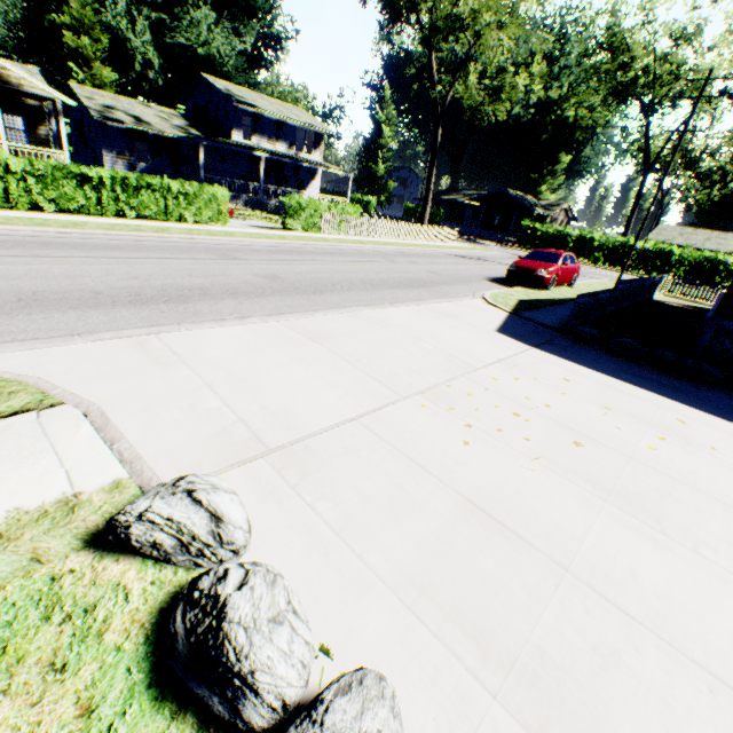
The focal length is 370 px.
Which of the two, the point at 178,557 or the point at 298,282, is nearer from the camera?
the point at 178,557

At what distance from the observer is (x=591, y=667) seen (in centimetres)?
231

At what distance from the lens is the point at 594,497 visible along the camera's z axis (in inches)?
151

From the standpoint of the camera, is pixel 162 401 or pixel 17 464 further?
pixel 162 401

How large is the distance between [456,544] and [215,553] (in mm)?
1839

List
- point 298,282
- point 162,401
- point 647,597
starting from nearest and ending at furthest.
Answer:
1. point 647,597
2. point 162,401
3. point 298,282

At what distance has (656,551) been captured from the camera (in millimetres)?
3287

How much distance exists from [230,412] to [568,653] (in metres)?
3.57

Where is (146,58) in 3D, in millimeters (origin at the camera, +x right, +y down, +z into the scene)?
(-24213, -33772, 40250)

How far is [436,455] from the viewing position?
4.05 m

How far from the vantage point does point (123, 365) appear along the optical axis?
461 centimetres

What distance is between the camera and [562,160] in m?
67.9

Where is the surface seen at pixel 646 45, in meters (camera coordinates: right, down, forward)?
(30.66, -35.17, 40.12)

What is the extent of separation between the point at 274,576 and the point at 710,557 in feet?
12.7

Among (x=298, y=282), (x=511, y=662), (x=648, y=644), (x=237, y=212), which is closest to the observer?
(x=511, y=662)

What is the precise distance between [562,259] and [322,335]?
557 inches

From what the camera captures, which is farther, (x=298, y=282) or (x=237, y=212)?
(x=237, y=212)

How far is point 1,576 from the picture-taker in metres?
2.22

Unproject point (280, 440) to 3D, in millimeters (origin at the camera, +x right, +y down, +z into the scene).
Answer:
(-908, 776, 3850)

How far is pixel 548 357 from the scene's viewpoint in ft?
25.6

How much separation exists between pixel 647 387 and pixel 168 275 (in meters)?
10.7

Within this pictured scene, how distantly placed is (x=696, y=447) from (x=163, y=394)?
7144mm

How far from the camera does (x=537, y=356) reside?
777cm
